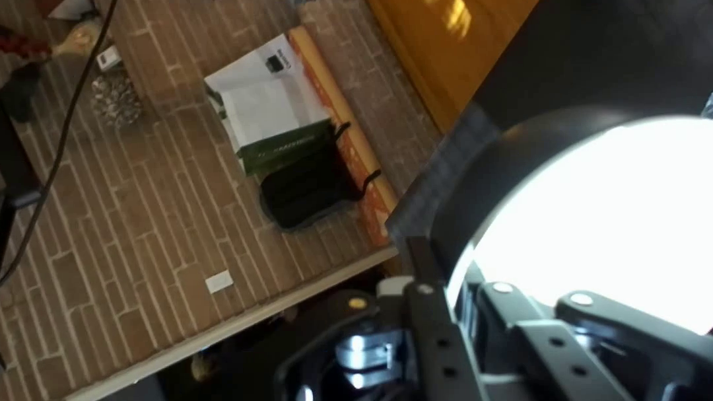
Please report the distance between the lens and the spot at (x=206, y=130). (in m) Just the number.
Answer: 2.70
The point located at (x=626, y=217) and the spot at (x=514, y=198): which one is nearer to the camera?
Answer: spot at (x=514, y=198)
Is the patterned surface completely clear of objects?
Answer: No, several things are on it.
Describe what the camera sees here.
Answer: The camera looks down at a tilted angle on a surface with a brown brick or wood-strip pattern, where some papers, a black item with loops and a few small things are lying. Dark gripper parts and a very bright white round area fill the lower right. An orange-brown wooden surface shows at the top, and a dark cable runs down the left side.
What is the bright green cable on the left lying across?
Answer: The cable is dark, not green; it crosses the brown patterned surface.
